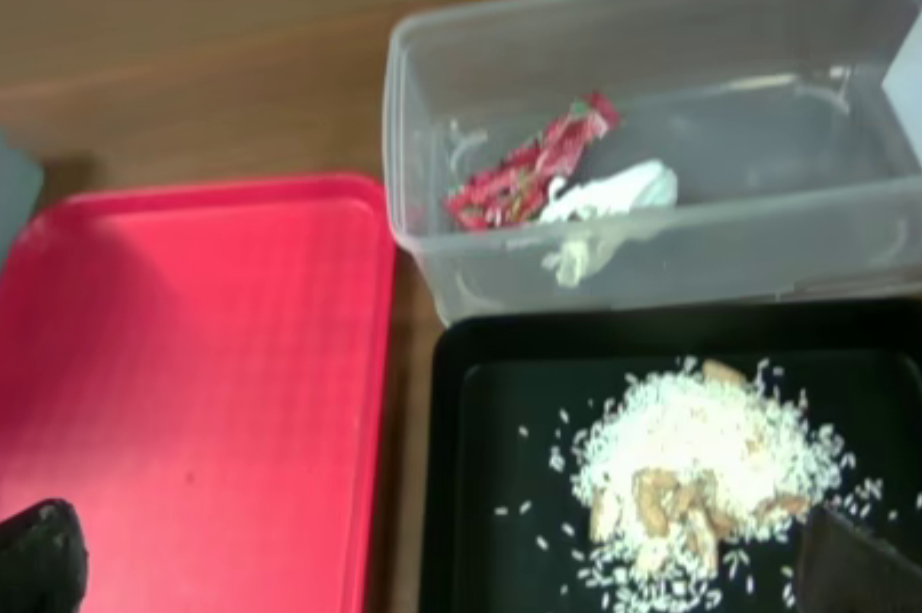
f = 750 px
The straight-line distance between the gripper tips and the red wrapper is 0.407 metres.
